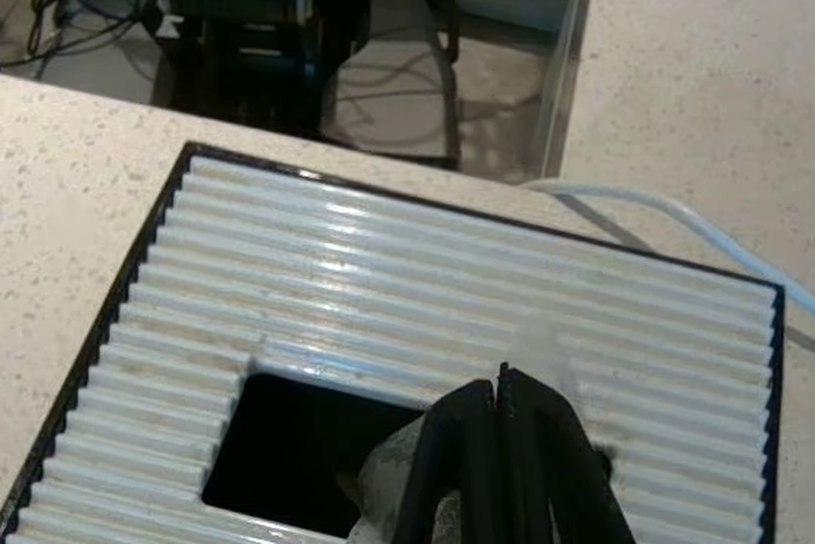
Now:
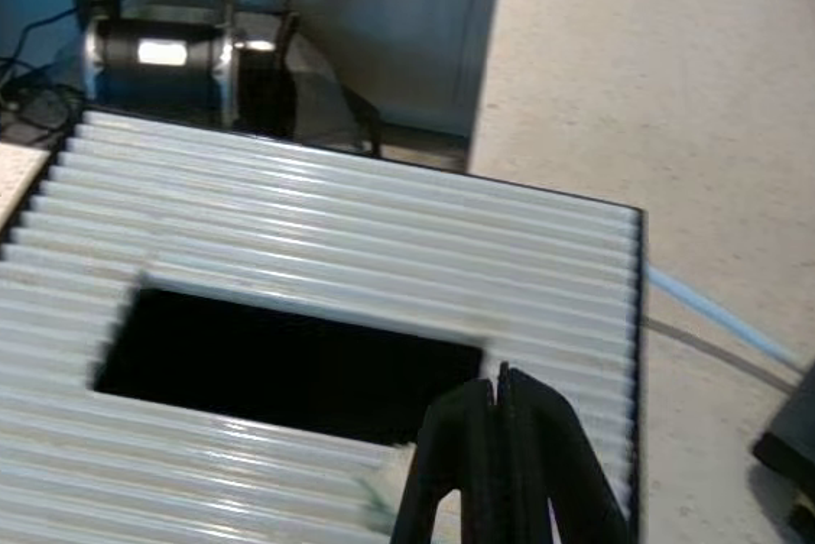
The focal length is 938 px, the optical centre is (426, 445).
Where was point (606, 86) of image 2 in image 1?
[717, 32]
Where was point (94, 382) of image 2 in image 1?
[204, 492]
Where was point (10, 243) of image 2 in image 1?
[117, 323]
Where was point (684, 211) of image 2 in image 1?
[794, 185]
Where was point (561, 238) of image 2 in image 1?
[693, 324]
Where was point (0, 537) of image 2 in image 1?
out of view
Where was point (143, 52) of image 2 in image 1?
out of view
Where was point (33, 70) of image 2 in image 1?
out of view
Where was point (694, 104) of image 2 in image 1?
[813, 56]
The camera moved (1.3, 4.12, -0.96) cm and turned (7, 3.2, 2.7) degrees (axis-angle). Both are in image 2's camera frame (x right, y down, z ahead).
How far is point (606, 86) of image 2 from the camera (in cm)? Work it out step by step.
Match in image 1: (717, 32)
Lens distortion: small
Corrected for the turn = (717, 32) rotated by (-7, -3.2, -2.7) degrees = (633, 156)
Shift in y = 156 − 86 = 70 px
Pixels from centre = 156 − 445 = -289 px
Depth = (focal length × move down − pixels from centre × move ahead) / shift = (938 × 4.12 − (-289) × (-0.96)) / 70 = (3864.56 − 277.44) / 70 = 3587.12 / 70 = 51.2 cm
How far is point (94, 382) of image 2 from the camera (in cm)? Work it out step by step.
Match in image 1: (204, 492)
Lens distortion: small
Corrected for the turn = (204, 492) rotated by (-7, -3.2, -2.7) degrees = (149, 622)
Shift in y = 622 − 382 = 240 px
Pixels from centre = 622 − 445 = 177 px
Depth = (focal length × move down − pixels from centre × move ahead) / shift = (938 × 4.12 − 177 × (-0.96)) / 240 = (3864.56 − (-169.92)) / 240 = 4034.48 / 240 = 16.8 cm
